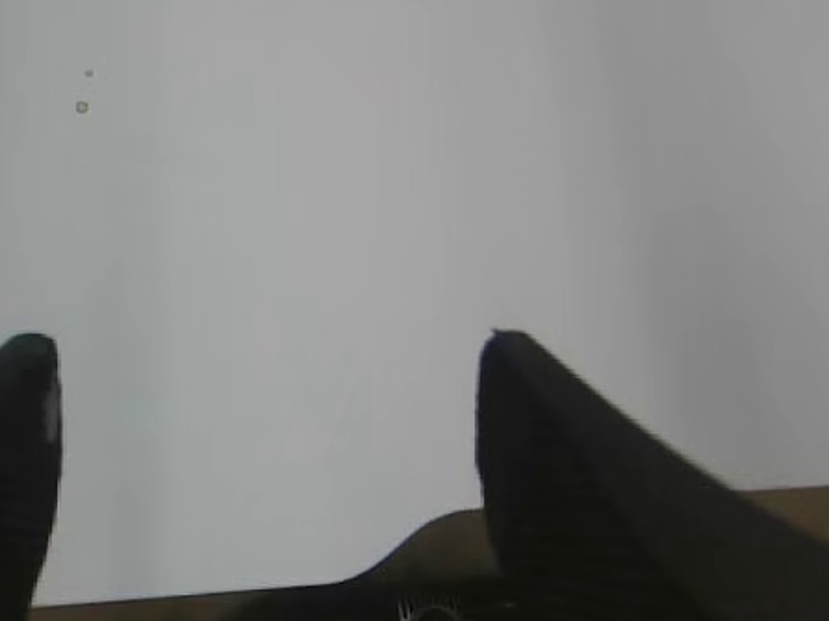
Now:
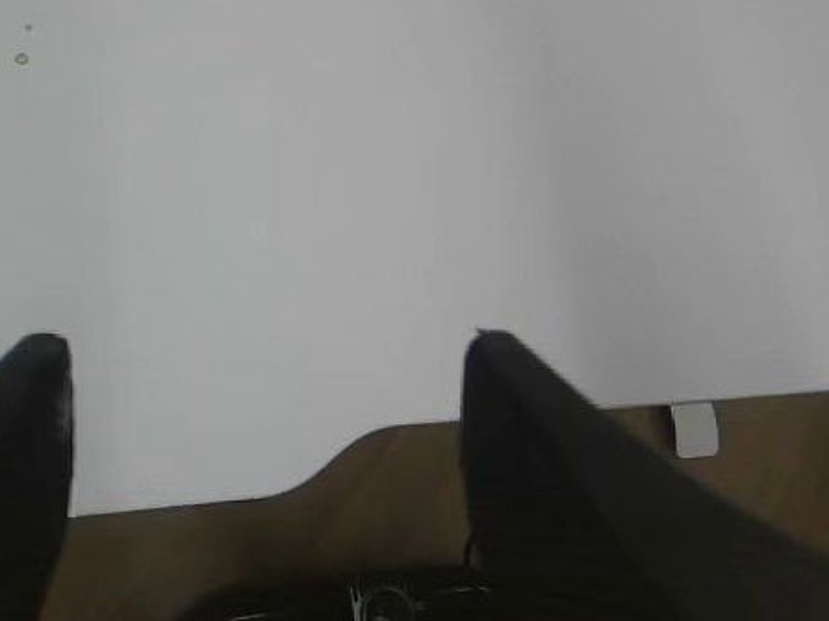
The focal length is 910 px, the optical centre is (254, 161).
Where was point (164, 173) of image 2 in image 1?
[227, 231]
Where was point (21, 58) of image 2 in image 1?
[81, 106]
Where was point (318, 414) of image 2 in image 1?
[385, 496]
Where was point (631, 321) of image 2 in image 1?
[724, 400]
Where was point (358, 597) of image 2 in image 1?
[407, 615]
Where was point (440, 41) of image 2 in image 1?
[523, 87]
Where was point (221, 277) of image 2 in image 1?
[286, 345]
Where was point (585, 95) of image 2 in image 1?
[679, 148]
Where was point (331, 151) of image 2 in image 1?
[403, 208]
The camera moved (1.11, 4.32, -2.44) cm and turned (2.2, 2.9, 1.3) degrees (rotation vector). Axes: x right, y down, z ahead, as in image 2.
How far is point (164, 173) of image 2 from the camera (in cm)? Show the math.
Same point in image 1: (227, 231)
Lens distortion: small
Corrected for the turn = (227, 231) rotated by (-2.2, -2.9, -1.3) degrees = (183, 268)
Shift in y = 268 - 173 = 95 px
Pixels from centre = 268 - 161 = 107 px
Depth = (focal length × move down - pixels from centre × move ahead) / shift = (910 × 4.32 - 107 × (-2.44)) / 95 = (3931.2 - (-261.08)) / 95 = 4192.28 / 95 = 44.1 cm
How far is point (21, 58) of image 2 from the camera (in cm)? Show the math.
Same point in image 1: (81, 106)
Lens distortion: small
Corrected for the turn = (81, 106) rotated by (-2.2, -2.9, -1.3) degrees = (32, 145)
Shift in y = 145 - 58 = 87 px
Pixels from centre = 145 - 161 = -16 px
Depth = (focal length × move down - pixels from centre × move ahead) / shift = (910 × 4.32 - (-16) × (-2.44)) / 87 = (3931.2 - 39.04) / 87 = 3892.16 / 87 = 44.7 cm
